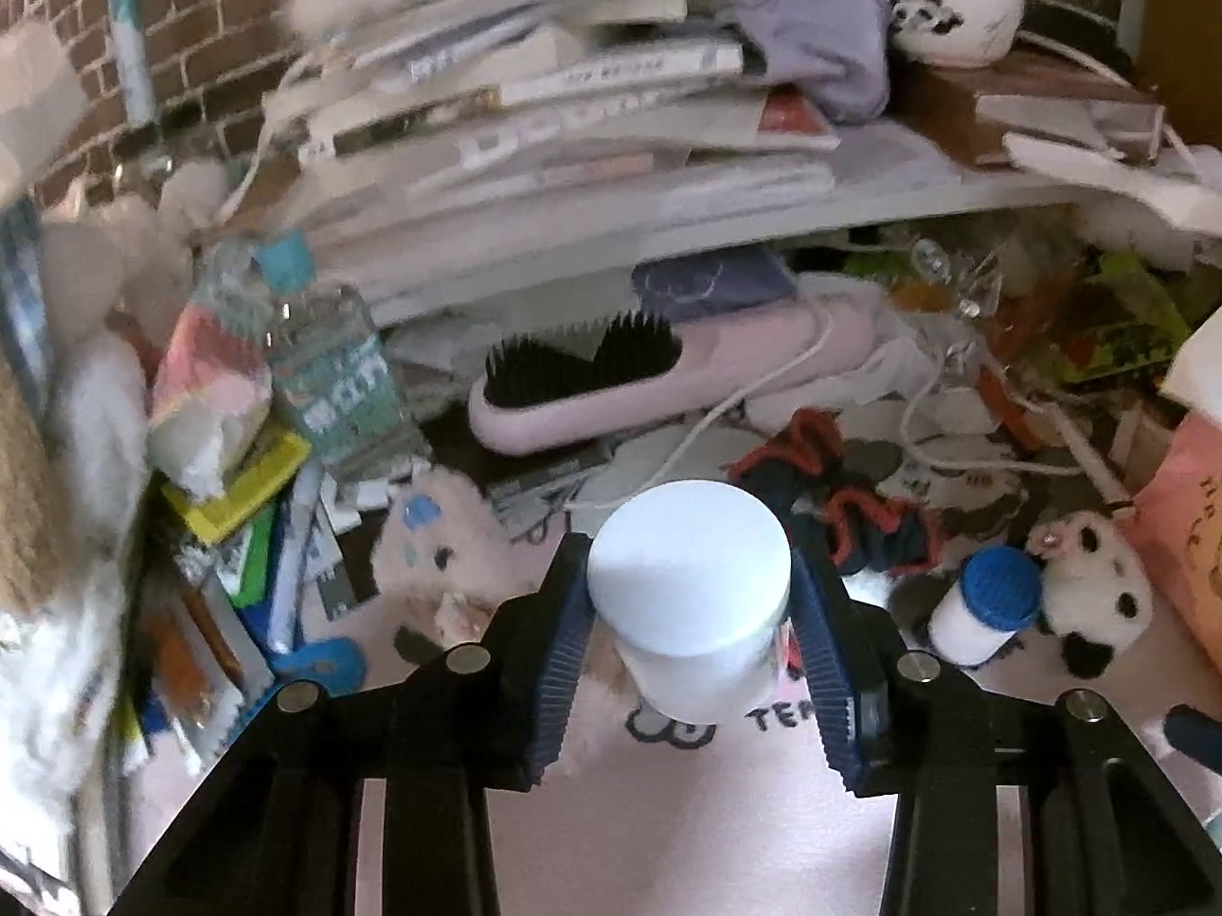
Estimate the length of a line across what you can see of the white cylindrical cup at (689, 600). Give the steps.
Actual span ~ 3.7 cm
Edge pixels: (589, 586), (785, 614)
Span in the image = sqrt((785 - 589)**2 + (614 - 586)**2) = 198 px
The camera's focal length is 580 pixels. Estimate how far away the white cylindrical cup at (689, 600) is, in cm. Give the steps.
Distance = focal length * actual span / span in the image = 580 * 3.7 / 198 = 10.8 cm
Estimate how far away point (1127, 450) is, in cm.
24.4
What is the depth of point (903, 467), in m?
0.24
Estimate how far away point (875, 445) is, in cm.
25.5
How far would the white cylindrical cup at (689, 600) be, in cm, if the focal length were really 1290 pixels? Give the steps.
Distance = focal length * actual span / span in the image = 1290 * 3.7 / 198 = 24.1 cm
